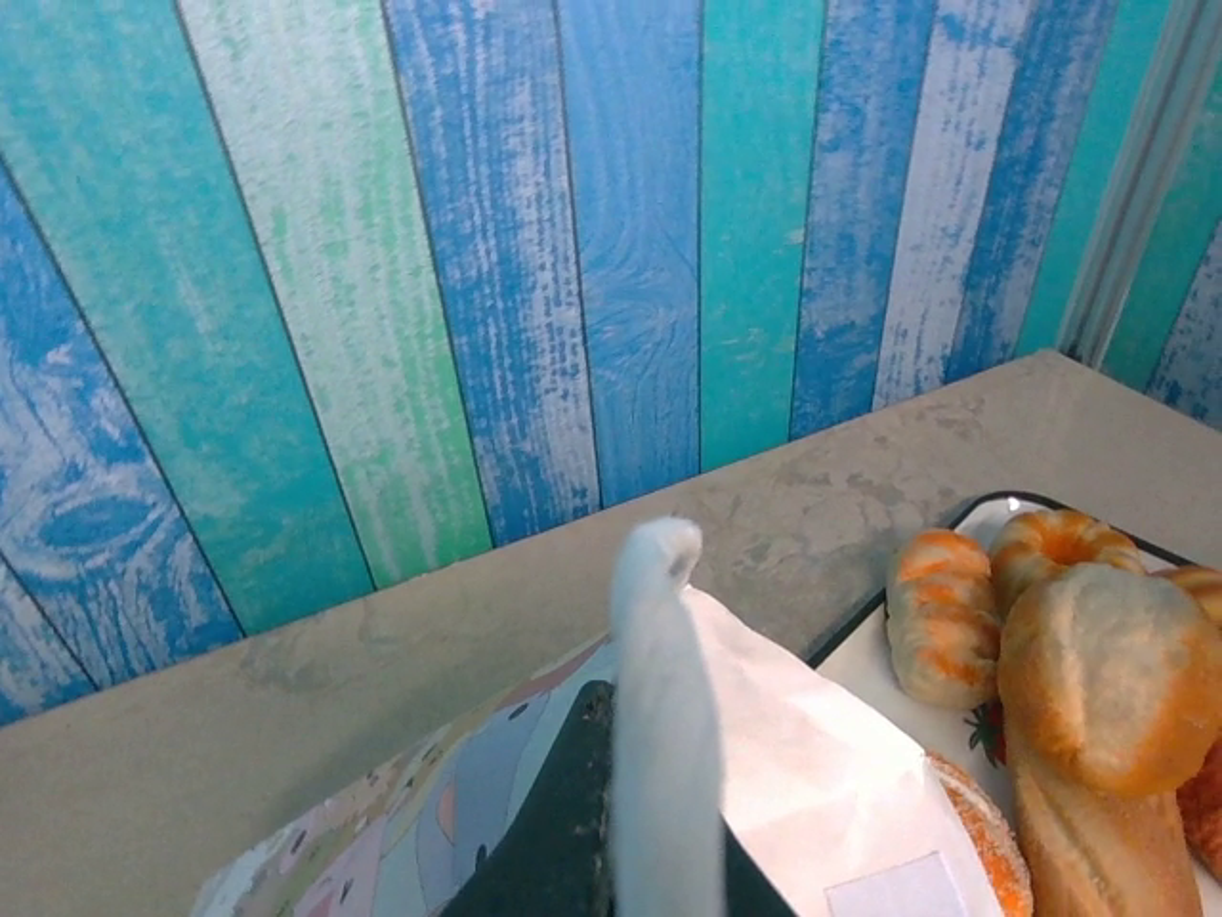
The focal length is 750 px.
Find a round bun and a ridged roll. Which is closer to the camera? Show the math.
Round bun: pixel (1108, 669), depth ~ 33.2 cm
Ridged roll: pixel (944, 616), depth ~ 43.0 cm
Compare the depths: 33.2 < 43.0
Closer to the camera: round bun
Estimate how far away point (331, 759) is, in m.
0.437
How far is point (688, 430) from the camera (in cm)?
62.4
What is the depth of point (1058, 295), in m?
0.752
